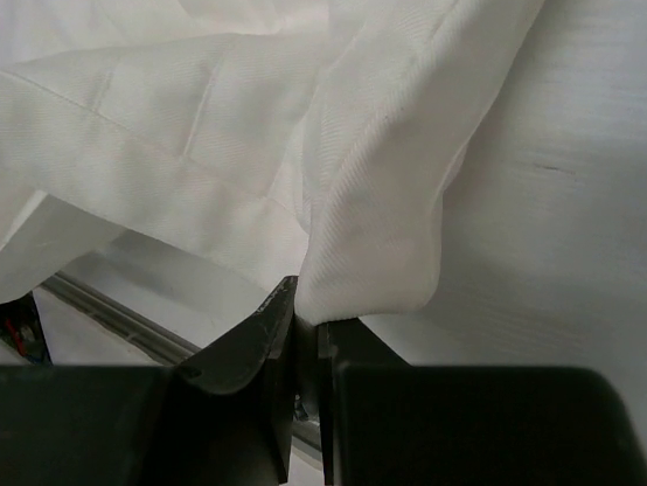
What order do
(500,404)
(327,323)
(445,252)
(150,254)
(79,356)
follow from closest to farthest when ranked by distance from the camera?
1. (500,404)
2. (327,323)
3. (445,252)
4. (150,254)
5. (79,356)

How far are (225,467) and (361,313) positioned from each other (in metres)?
0.06

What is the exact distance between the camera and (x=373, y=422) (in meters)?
0.03

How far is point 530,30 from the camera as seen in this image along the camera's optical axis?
134 millimetres

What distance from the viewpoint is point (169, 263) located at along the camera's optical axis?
292 mm

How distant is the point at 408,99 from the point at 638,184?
0.244 feet

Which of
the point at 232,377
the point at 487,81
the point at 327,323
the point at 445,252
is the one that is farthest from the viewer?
the point at 445,252

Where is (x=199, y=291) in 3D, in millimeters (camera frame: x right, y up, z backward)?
(-77, -30, -283)

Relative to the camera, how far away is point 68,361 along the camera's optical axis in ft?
1.49

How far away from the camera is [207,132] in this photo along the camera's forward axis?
0.18m

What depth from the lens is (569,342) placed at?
0.522ft

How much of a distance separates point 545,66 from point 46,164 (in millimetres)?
188

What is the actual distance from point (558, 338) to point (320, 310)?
100 mm

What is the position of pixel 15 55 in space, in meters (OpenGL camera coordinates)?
(-0.203, 0.123, -0.301)

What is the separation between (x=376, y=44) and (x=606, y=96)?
2.69 inches

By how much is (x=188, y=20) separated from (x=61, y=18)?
0.366 feet

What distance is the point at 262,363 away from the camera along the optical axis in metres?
0.08

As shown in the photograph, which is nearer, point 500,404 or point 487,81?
point 500,404

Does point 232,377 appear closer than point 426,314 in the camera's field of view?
Yes

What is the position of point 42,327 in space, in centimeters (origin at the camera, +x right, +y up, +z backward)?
(-28.7, -8.6, -46.7)

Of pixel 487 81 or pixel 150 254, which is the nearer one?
pixel 487 81

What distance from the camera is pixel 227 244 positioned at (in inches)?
7.94

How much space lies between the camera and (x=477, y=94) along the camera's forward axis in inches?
5.14
